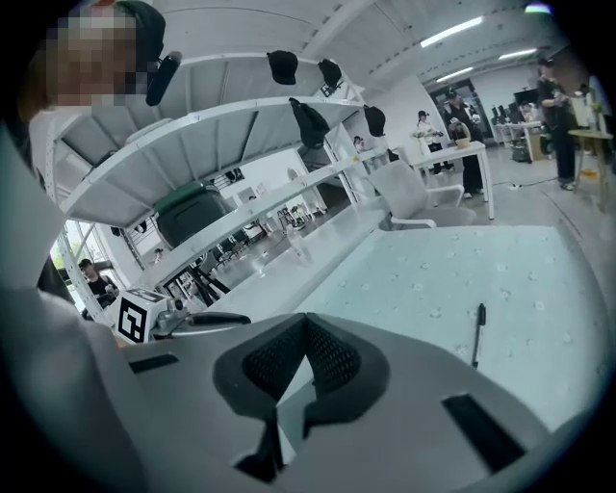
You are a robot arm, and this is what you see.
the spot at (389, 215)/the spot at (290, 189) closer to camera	the spot at (290, 189)
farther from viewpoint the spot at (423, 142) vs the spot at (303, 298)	the spot at (423, 142)
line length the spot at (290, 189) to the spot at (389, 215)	30.0 inches
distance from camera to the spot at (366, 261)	19.9 inches
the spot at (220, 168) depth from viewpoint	34.8 inches
